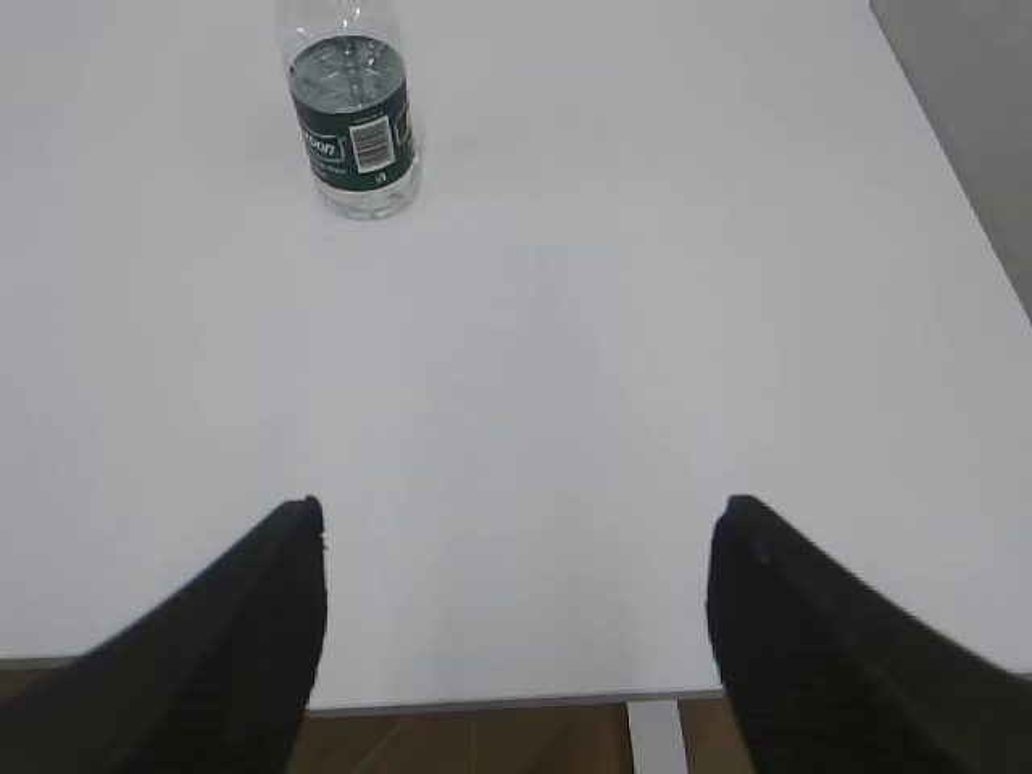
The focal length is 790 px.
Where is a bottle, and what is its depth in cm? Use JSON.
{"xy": [352, 121], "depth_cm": 39.2}
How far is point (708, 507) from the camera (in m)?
0.355
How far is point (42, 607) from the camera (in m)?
0.328
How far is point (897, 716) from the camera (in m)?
0.070
